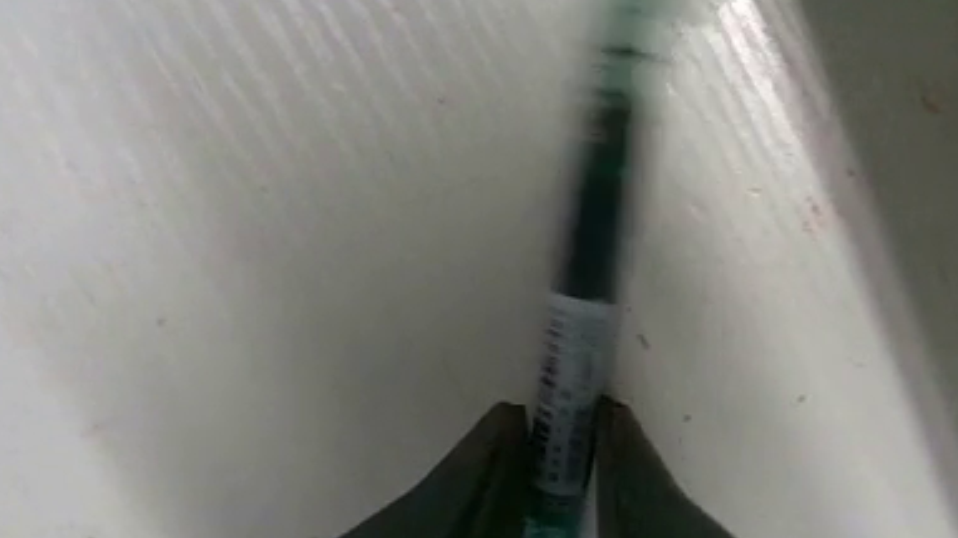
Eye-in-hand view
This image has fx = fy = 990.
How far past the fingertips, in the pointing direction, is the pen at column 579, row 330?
5 mm
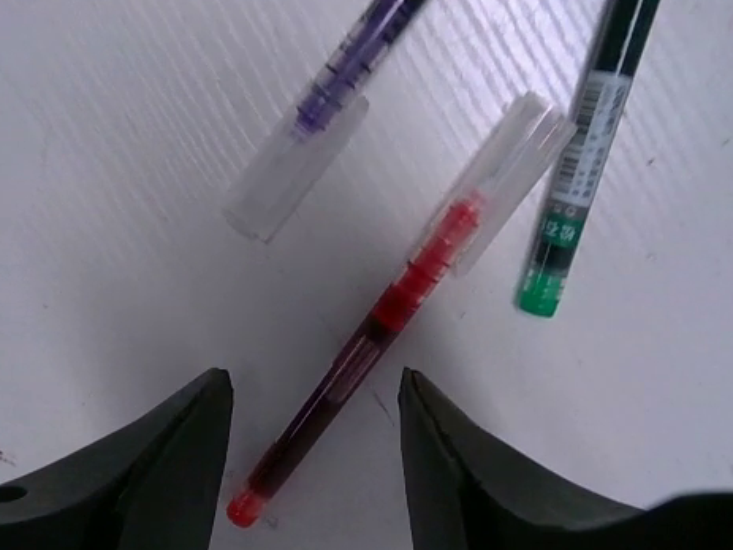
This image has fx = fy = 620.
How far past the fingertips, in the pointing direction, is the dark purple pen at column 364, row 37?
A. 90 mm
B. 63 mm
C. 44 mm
B
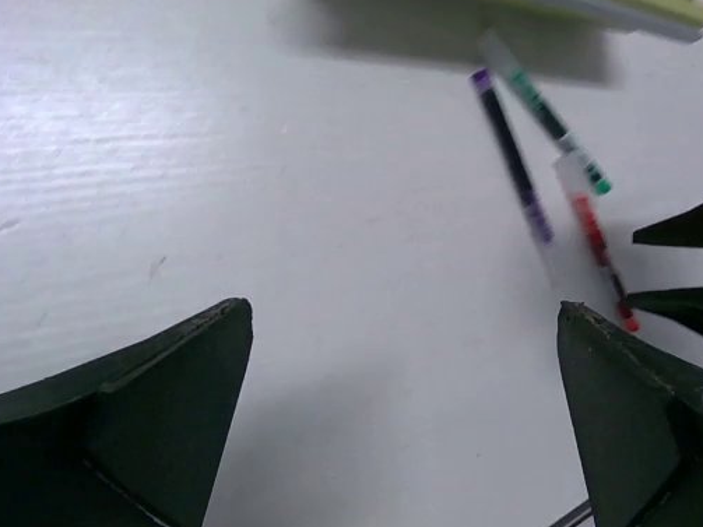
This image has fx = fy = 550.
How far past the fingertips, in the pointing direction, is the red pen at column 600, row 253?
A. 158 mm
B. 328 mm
A
